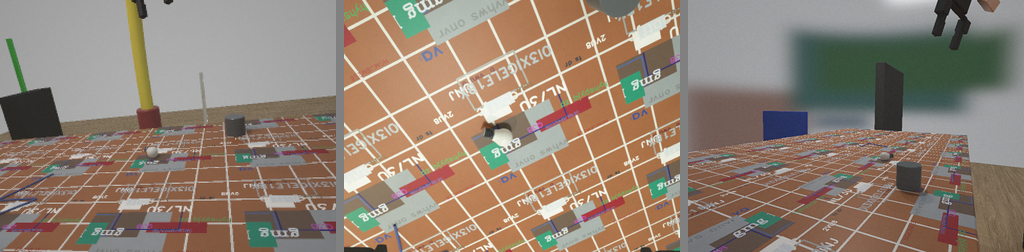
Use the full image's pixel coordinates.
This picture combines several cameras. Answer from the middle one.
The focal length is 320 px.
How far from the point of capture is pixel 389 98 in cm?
38.7

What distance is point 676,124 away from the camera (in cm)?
49.3

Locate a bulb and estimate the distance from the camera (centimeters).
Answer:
[498, 136], 42.0 centimeters

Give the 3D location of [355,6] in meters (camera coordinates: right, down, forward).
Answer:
(-0.160, -0.122, 0.332)

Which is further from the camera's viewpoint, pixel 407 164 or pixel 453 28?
pixel 407 164

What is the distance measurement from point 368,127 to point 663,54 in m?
0.391

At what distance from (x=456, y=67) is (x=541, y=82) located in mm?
110

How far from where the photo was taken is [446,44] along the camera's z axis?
0.369 m

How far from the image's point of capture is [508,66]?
1.298 feet

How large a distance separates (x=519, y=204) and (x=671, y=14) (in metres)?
0.341

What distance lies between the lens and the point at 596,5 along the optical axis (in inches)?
13.65

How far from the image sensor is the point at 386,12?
0.341 metres

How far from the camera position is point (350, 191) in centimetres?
44.2

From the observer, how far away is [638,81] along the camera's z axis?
44.2cm

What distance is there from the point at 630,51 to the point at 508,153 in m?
0.212

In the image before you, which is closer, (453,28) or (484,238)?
(453,28)

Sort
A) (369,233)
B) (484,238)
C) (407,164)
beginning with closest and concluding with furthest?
(407,164)
(369,233)
(484,238)

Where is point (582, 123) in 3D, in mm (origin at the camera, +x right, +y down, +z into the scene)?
(100, -4, 459)
